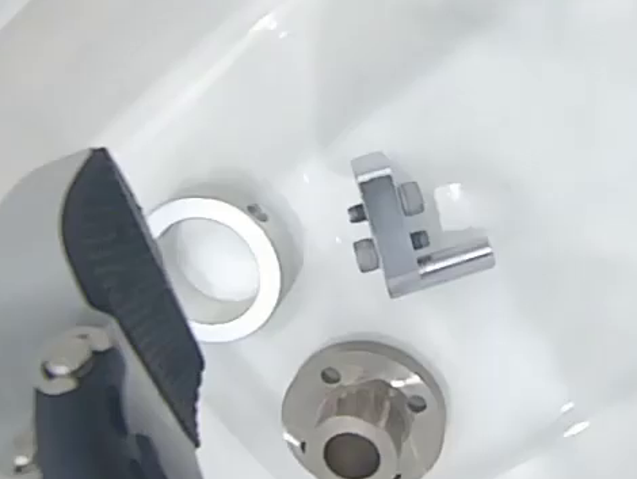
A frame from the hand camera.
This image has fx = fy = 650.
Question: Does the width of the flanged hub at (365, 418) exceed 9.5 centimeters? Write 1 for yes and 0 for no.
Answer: 0

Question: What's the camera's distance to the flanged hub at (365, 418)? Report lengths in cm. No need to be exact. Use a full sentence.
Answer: The depth of the flanged hub at (365, 418) is 20 centimeters.

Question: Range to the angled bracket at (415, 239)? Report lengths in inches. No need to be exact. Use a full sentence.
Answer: The distance between the lens and the angled bracket at (415, 239) is 7 inches.

